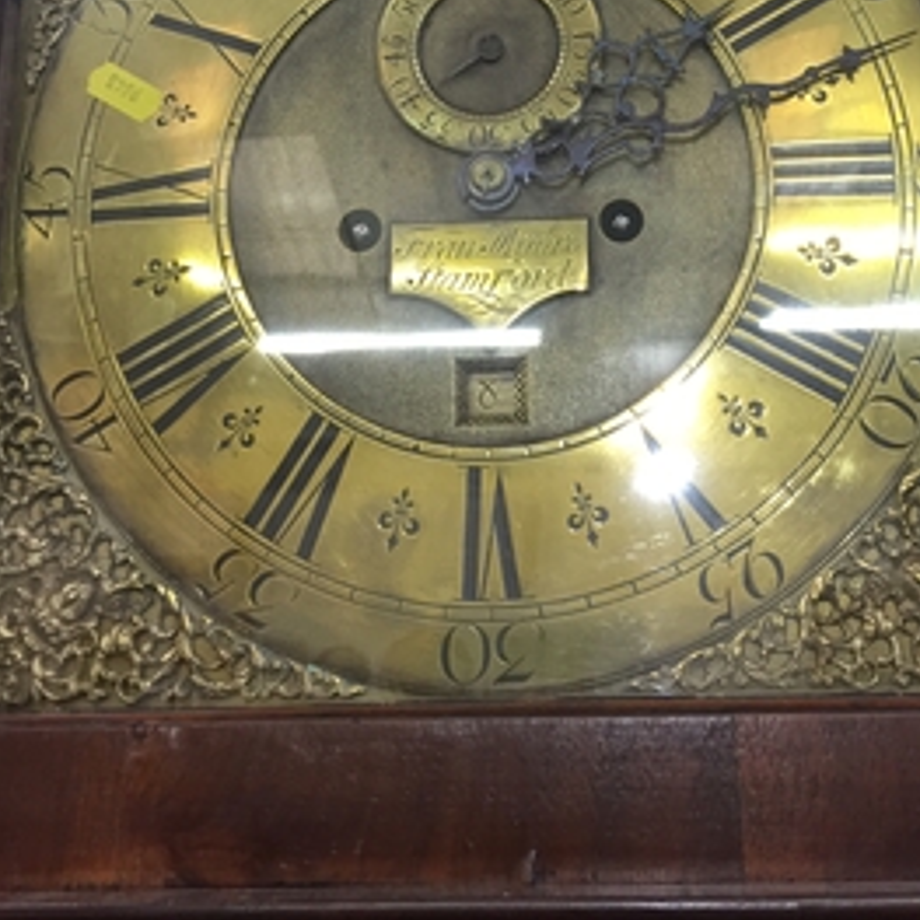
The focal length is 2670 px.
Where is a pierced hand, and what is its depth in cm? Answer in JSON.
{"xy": [638, 110], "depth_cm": 81.1}
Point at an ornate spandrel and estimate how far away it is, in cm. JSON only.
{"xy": [89, 592], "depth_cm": 76.2}
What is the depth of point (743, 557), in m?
0.753
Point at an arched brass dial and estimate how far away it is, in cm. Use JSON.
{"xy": [515, 134], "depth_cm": 81.2}
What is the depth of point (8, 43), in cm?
82.7
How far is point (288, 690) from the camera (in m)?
0.740
